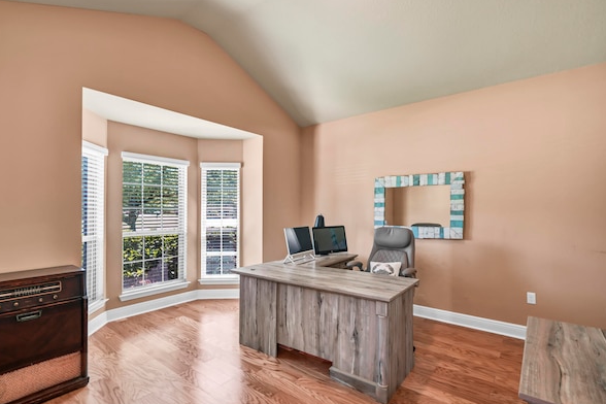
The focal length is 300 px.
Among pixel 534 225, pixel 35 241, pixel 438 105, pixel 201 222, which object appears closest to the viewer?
pixel 35 241

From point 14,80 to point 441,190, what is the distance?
14.6ft

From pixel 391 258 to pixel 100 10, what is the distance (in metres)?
3.69

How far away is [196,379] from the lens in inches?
91.6

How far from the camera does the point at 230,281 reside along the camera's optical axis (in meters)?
4.43

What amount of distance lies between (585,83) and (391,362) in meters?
3.12

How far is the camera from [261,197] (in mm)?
4293

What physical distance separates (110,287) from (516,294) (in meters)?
4.55

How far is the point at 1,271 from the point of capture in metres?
2.14

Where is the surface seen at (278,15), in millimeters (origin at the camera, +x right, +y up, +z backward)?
(-247, 1886, -3103)

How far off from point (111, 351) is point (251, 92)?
3370mm

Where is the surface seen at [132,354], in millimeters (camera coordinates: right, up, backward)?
(-1563, -1394, -2727)

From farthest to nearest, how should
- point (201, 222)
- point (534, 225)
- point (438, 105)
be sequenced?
point (201, 222), point (438, 105), point (534, 225)

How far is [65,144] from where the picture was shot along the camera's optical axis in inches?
97.0

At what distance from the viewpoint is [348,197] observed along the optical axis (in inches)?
174

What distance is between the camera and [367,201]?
4.24 m

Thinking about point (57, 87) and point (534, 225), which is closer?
point (57, 87)

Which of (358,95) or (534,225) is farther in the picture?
(358,95)

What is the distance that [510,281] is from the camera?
3.23 m

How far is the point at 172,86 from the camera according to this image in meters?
3.24

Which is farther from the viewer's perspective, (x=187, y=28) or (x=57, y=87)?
(x=187, y=28)

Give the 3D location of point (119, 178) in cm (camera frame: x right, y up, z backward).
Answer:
(-222, 28, -363)

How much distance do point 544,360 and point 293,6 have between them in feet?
10.6
